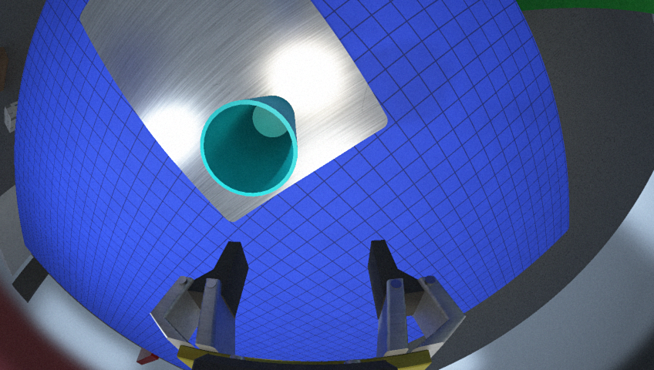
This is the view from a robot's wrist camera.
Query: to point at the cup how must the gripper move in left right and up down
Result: 6.2 cm to the left, 1.1 cm up
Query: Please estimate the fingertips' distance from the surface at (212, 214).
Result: 25.0 cm
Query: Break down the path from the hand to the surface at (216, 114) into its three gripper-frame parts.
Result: 6.2 cm to the left, 6.0 cm up, 6.6 cm forward
